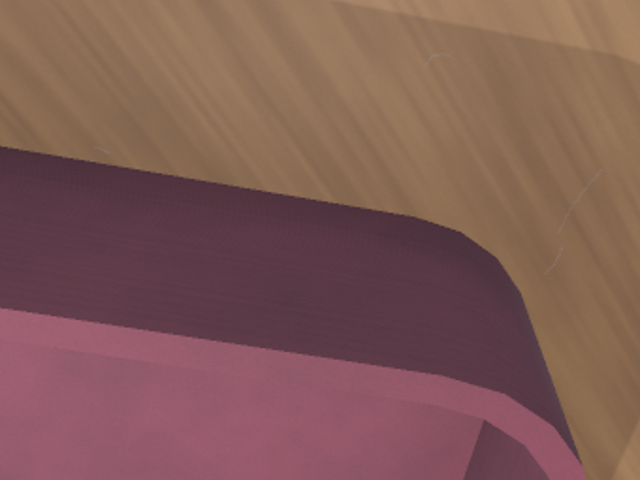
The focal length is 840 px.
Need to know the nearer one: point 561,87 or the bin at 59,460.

point 561,87

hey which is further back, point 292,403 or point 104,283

point 292,403

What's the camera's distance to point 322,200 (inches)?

about 9.7 inches

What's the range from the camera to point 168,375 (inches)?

about 10.8 inches

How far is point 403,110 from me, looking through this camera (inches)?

about 9.2 inches

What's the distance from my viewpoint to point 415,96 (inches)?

about 9.1 inches

